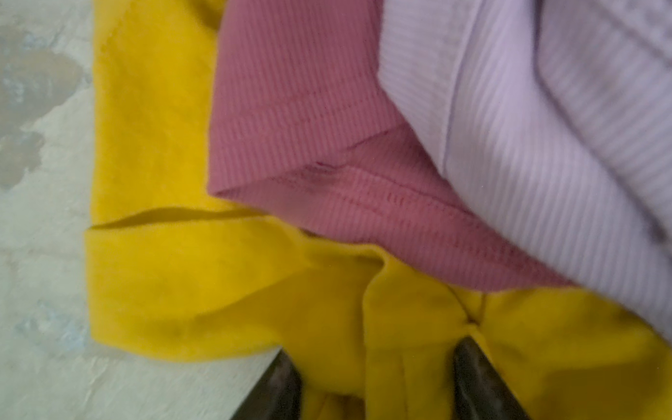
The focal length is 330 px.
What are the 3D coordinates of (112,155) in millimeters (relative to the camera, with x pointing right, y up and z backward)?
(-62, 15, -101)

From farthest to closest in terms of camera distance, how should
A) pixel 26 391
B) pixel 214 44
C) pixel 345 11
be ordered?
pixel 26 391, pixel 214 44, pixel 345 11

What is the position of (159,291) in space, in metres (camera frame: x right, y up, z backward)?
(-0.049, -0.021, -0.103)

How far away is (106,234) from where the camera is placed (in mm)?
103

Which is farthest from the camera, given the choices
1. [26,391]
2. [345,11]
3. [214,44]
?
[26,391]

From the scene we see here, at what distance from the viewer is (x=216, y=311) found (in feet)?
0.34

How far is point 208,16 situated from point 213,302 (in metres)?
0.08

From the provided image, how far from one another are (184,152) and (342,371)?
0.07 meters

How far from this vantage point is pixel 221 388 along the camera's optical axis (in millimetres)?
111

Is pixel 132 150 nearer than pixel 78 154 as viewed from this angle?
Yes

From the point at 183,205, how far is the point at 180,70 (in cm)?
3.7

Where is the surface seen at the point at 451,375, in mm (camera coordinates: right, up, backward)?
(31, -41, -88)

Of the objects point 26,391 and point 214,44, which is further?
point 26,391

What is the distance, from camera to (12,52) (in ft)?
0.42

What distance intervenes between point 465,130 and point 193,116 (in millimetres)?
80

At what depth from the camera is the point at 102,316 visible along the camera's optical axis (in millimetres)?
105

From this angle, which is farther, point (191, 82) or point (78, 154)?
point (78, 154)

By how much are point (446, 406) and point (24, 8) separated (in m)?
0.19

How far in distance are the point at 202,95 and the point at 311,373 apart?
0.08 m

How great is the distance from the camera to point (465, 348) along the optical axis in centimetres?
8.7

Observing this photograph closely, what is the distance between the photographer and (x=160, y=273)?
0.338 feet

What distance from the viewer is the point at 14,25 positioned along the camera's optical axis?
129mm

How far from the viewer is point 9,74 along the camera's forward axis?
0.13m
